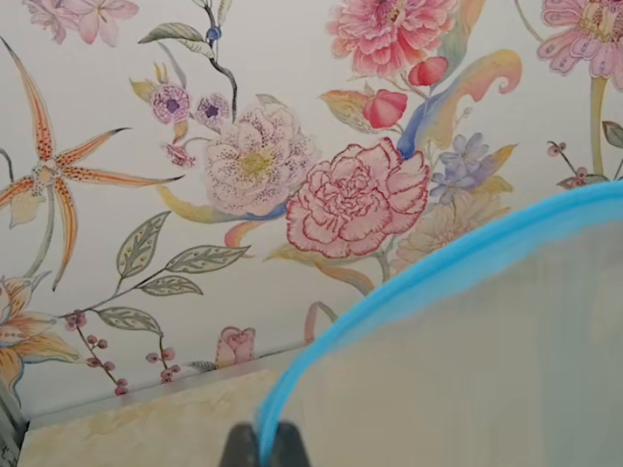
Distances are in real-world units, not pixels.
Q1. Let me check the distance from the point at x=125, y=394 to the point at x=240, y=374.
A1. 0.137 m.

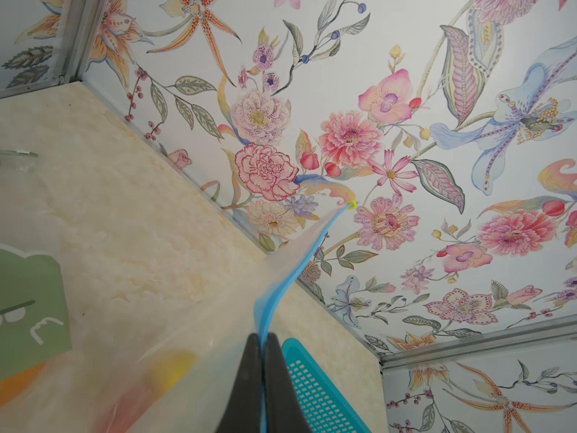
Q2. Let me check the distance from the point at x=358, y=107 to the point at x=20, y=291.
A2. 0.526 m.

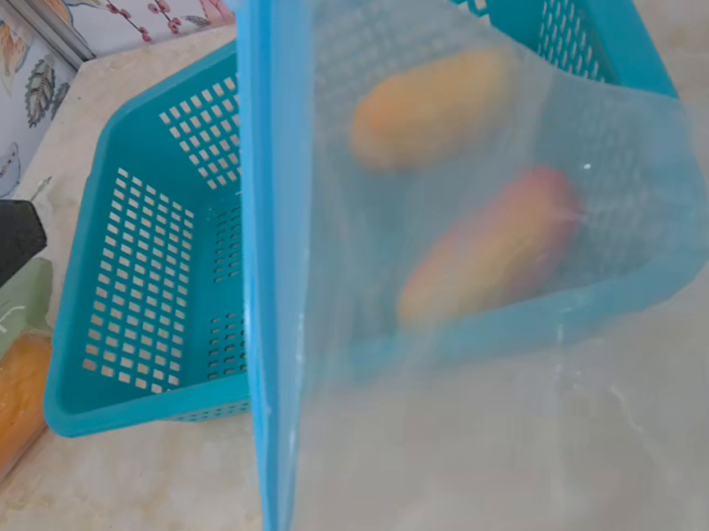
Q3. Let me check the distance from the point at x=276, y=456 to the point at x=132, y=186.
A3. 0.390 m.

